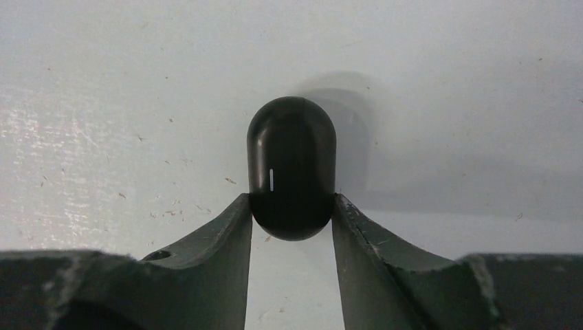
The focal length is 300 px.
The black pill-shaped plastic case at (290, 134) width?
About 3.8 centimetres across.

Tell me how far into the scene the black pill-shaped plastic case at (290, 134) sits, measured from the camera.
Its depth is about 12.2 centimetres.

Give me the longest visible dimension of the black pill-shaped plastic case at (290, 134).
Maybe 6.4 centimetres.

